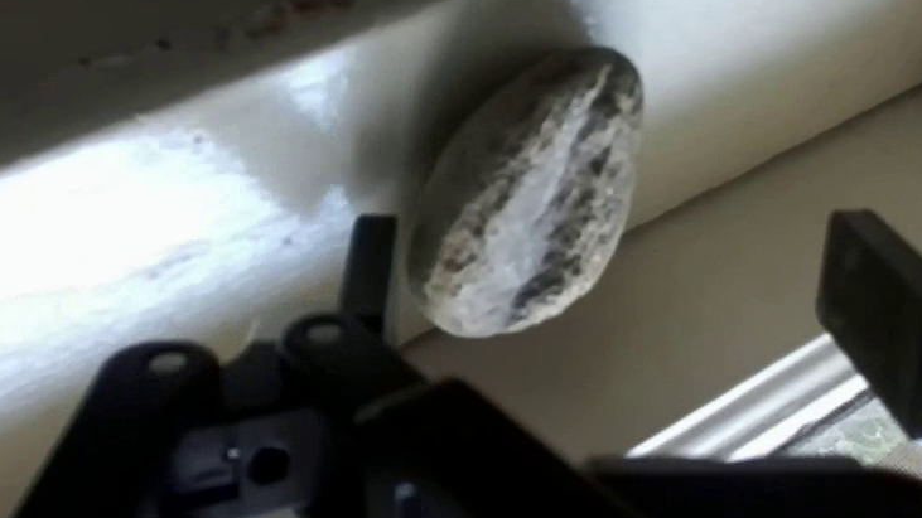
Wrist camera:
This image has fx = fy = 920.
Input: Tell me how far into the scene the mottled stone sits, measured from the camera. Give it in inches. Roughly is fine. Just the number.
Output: 6
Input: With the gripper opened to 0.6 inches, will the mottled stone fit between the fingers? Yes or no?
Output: No.
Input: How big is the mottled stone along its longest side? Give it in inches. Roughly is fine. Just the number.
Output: 2
